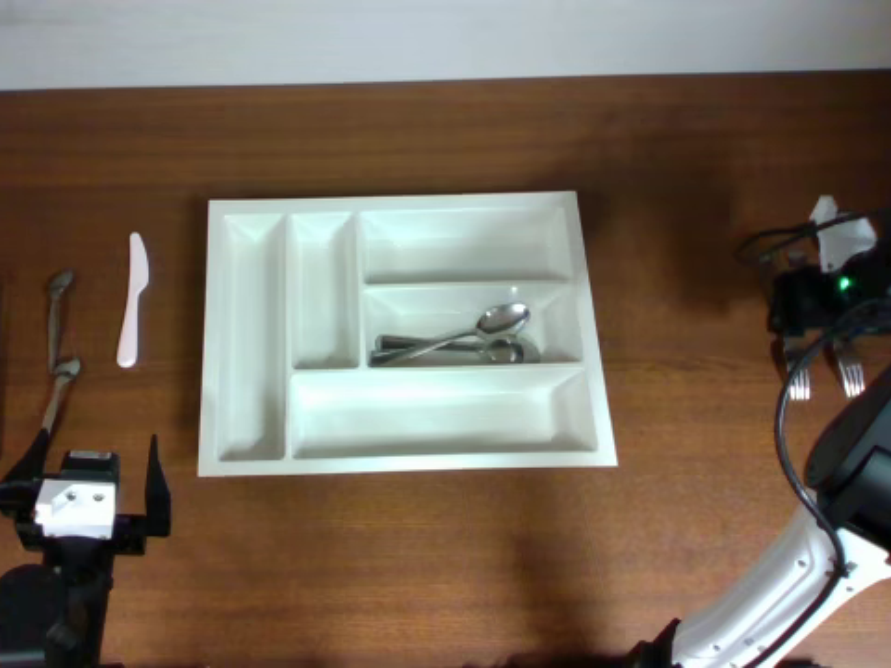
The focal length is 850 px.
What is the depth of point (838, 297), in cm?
81.0
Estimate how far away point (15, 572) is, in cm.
60.1
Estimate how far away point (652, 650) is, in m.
0.711
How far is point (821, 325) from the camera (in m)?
0.824
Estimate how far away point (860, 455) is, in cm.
53.4
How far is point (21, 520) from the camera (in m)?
0.686
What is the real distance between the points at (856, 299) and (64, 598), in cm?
73.2
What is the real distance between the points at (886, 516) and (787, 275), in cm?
37.8
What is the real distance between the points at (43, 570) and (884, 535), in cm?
57.8
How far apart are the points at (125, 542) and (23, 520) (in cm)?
8.6
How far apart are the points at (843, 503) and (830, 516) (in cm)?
1.3
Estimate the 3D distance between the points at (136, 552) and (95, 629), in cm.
9.0
